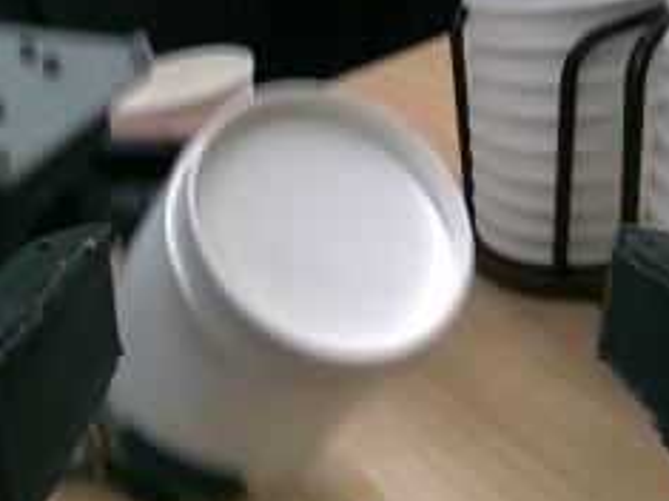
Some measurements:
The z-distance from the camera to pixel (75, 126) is 145mm.
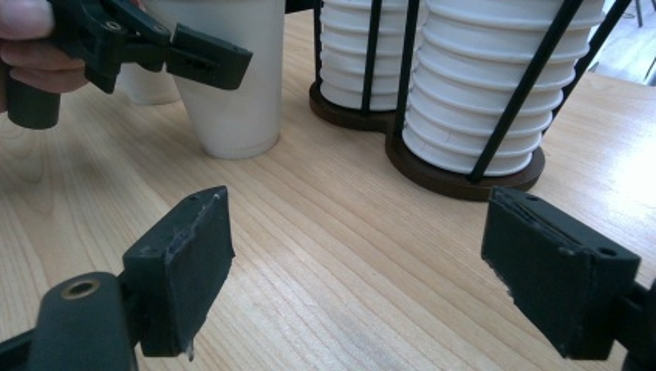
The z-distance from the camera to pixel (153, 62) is 162mm.
